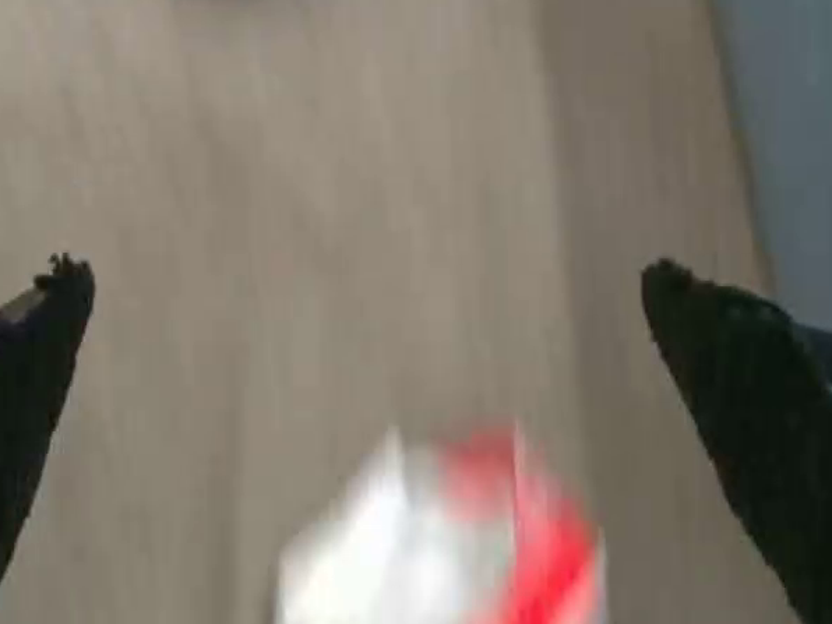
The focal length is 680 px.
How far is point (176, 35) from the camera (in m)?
0.363
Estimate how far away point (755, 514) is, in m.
0.097
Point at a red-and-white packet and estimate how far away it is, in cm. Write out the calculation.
Position in the image: (443, 596)
Edge pixels: (277, 578), (603, 578)
Size in pixels = 603 - 277 = 326 px
Physical size: about 14.0 cm
Depth = focal length * physical size / size in pixels = 680 * 14.0 / 326 = 29.2 cm
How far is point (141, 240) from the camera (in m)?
0.325
